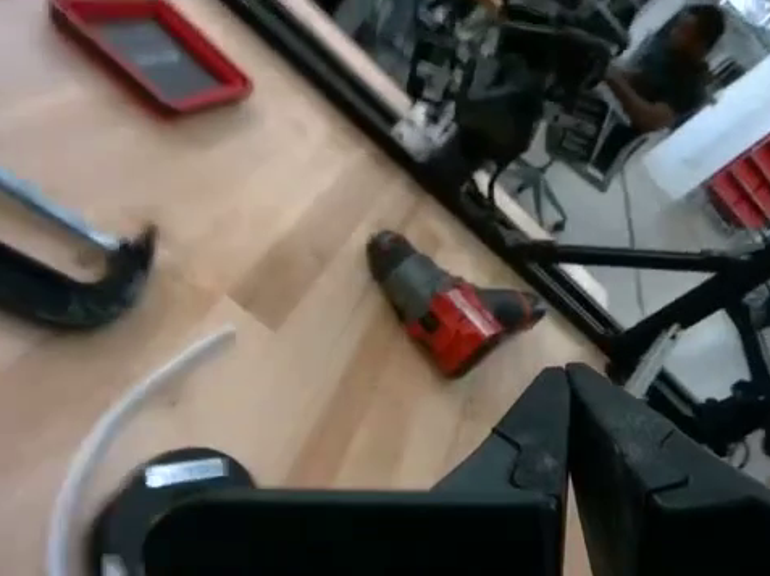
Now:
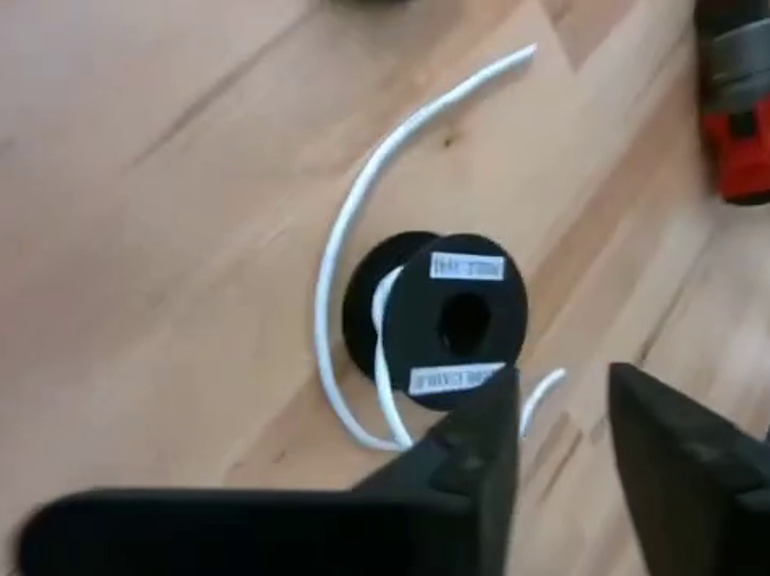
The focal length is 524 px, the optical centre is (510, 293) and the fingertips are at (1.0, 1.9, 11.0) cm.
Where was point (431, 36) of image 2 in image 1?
[140, 341]
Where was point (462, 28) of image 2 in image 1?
[167, 330]
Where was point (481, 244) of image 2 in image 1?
[200, 452]
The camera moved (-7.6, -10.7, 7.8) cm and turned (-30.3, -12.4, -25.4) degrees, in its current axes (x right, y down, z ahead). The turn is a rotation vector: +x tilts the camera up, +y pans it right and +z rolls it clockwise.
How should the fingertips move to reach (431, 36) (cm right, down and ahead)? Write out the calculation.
Match in image 1: (140, 341)
Lens distortion: small
Corrected for the turn = (140, 341) rotated by (30.3, 12.4, 25.4) degrees = (320, -88)
Parallax in y = -88 - 36 = -124 px
Pixels from centre = -88 - 293 = -381 px
Depth = (focal length * move down - pixels from centre * move ahead) / parallax = (524 * (-10.7) - (-381) * 7.8) / (-124) = (-5606.8 - (-2971.8)) / (-124) = -2635 / (-124) = 21.2 cm
Right of the camera = (x - centre x) * depth / focal length = (431 - 510) * 21.2 / 524 = -3.2 cm
Down from the camera = (y - centre y) * depth / focal length = (36 - 293) * 21.2 / 524 = -10.4 cm
Offset = (right, down, depth) - fingertips = (-3.2, -10.4, 21.2) - (1.0, 1.9, 11.0) = (-4.2, -12.3, 10.2) cm
Is that point where the fingertips would close? no
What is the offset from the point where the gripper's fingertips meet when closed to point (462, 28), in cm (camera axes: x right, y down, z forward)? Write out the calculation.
Match in image 1: (167, 330)
Lens distortion: small
Corrected for the turn = (167, 330) rotated by (30.3, 12.4, 25.4) degrees = (346, -90)
Parallax in y = -90 - 28 = -118 px
Pixels from centre = -90 - 293 = -383 px
Depth = (focal length * move down - pixels from centre * move ahead) / parallax = (524 * (-10.7) - (-383) * 7.8) / (-118) = (-5606.8 - (-2987.4)) / (-118) = -2619.4 / (-118) = 22.2 cm
Right of the camera = (x - centre x) * depth / focal length = (462 - 510) * 22.2 / 524 = -2.0 cm
Down from the camera = (y - centre y) * depth / focal length = (28 - 293) * 22.2 / 524 = -11.2 cm
Offset = (right, down, depth) - fingertips = (-2.0, -11.2, 22.2) - (1.0, 1.9, 11.0) = (-3.0, -13.1, 11.2) cm
Is that point where the fingertips would close? no
